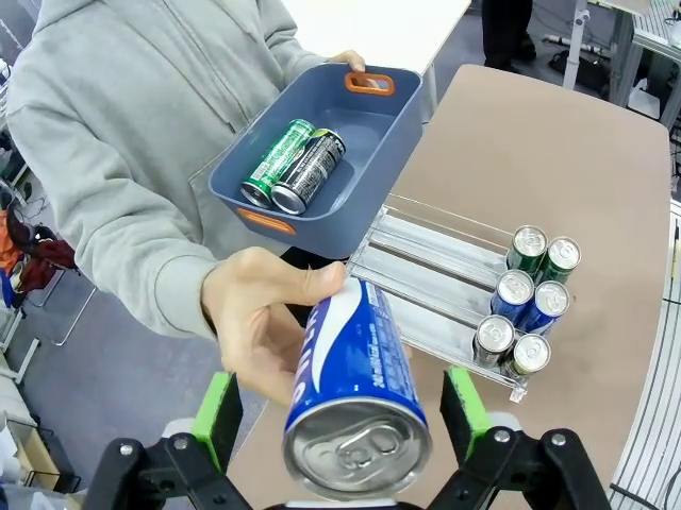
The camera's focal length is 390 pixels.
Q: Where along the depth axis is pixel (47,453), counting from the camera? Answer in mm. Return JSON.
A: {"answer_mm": 1410}
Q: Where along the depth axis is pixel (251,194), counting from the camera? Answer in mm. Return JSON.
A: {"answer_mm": 460}
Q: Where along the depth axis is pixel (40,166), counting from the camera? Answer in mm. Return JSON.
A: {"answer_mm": 360}
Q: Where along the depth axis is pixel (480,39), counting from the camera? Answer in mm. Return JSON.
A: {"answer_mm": 2317}
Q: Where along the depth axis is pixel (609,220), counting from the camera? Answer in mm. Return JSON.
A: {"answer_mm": 628}
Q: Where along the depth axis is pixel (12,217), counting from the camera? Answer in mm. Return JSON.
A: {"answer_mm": 1642}
